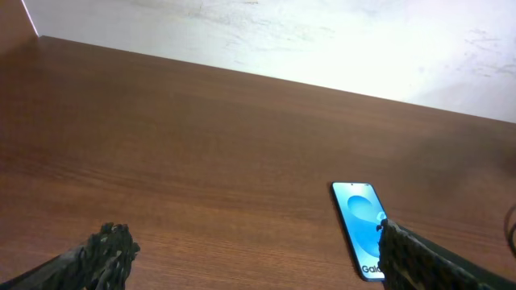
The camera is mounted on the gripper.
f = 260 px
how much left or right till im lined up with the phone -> Right by 0.159 meters.
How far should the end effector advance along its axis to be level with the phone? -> 0.258 meters.
